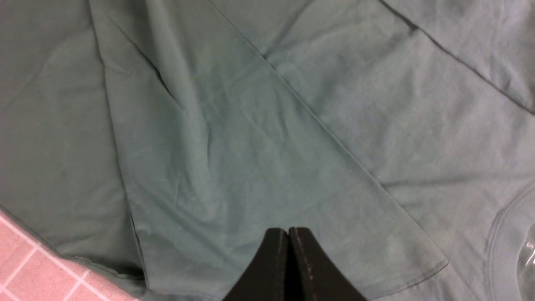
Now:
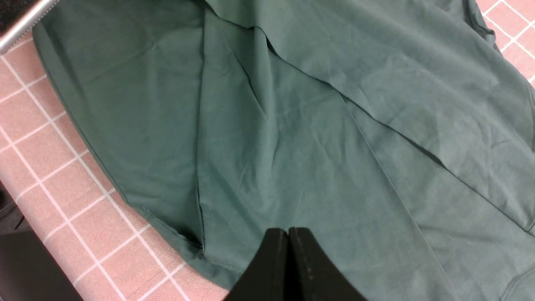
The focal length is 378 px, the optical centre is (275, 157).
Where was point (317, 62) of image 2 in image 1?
[232, 31]
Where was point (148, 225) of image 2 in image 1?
[88, 270]
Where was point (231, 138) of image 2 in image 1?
[154, 147]
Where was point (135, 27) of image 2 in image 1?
[18, 50]
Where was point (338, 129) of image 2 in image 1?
[273, 102]
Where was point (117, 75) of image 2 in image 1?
[13, 111]
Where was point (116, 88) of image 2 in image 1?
[16, 126]
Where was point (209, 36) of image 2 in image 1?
[102, 35]
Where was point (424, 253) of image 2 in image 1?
[395, 213]
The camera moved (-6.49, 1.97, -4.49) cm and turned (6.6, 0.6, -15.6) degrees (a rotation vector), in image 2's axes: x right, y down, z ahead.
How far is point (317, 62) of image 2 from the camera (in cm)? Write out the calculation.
Match in image 1: (232, 31)
Lens distortion: small
Corrected for the turn = (232, 31) rotated by (-6.6, -0.6, 15.6) degrees = (258, 70)
Disparity in x = 258 - 317 = -59 px
Pixels from centre = 258 - 275 = -17 px
Depth = (focal length · move right - pixels from centre · move ahead) / disparity = (378 · (-6.49) - (-17) · (-4.49)) / (-59) = (-2453.22 - 76.33) / (-59) = -2529.55 / (-59) = 42.9 cm
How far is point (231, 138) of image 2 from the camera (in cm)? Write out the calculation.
Match in image 1: (154, 147)
Lens distortion: small
Corrected for the turn = (154, 147) rotated by (-6.6, -0.6, 15.6) degrees = (151, 157)
Disparity in x = 151 - 231 = -80 px
Pixels from centre = 151 - 275 = -124 px
Depth = (focal length · move right - pixels from centre · move ahead) / disparity = (378 · (-6.49) - (-124) · (-4.49)) / (-80) = (-2453.22 - 556.76) / (-80) = -3009.98 / (-80) = 37.6 cm
